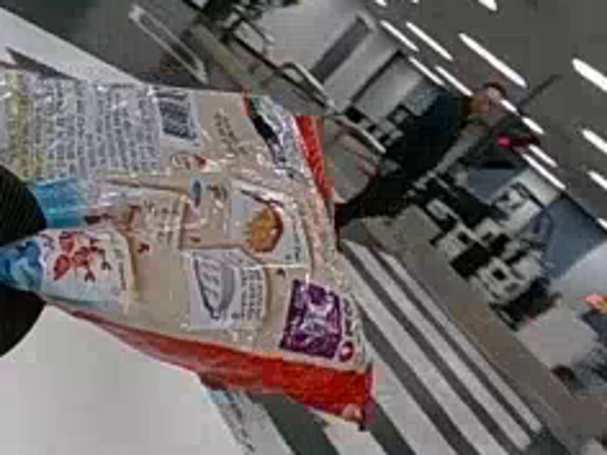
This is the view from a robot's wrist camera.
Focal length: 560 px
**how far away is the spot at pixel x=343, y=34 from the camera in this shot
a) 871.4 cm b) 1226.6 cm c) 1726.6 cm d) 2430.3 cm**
a) 871.4 cm

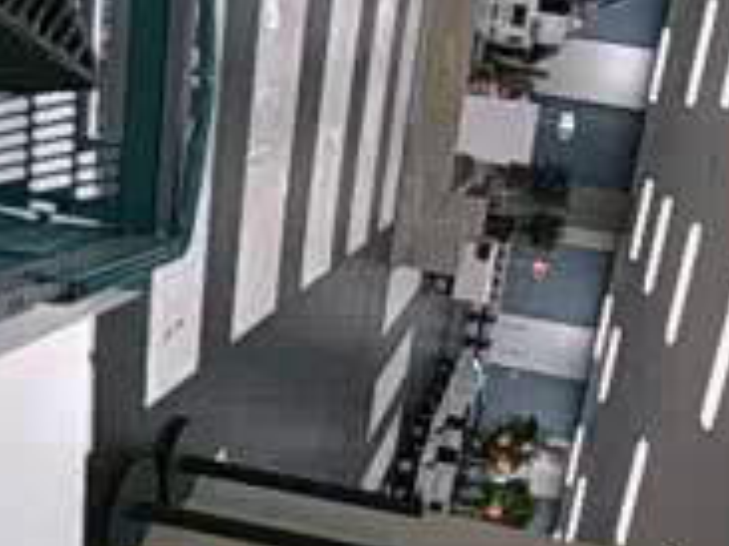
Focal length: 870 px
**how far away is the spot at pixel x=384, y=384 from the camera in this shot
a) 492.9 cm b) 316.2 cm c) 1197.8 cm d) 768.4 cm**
d) 768.4 cm

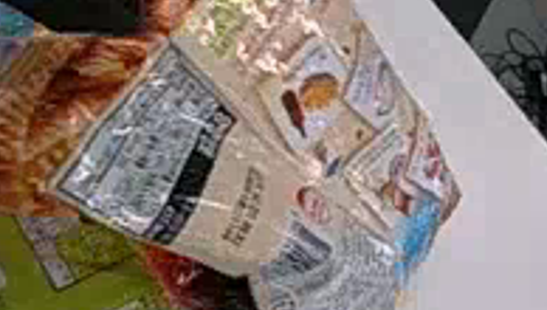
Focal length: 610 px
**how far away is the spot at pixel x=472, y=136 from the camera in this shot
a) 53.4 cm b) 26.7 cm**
a) 53.4 cm

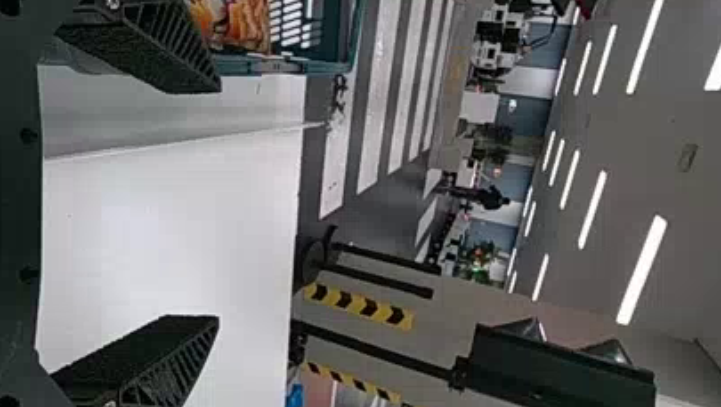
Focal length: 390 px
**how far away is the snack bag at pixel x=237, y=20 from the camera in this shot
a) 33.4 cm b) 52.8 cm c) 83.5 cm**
a) 33.4 cm

